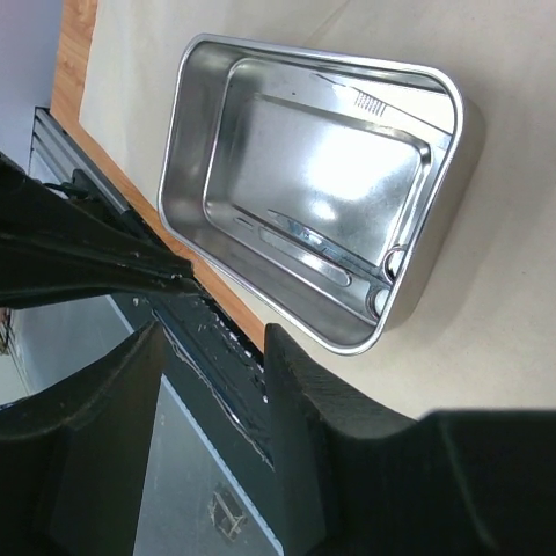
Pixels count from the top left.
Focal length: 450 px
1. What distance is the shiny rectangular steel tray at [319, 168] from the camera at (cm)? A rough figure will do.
32 cm
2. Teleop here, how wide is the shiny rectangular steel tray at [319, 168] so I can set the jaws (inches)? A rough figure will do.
6 in
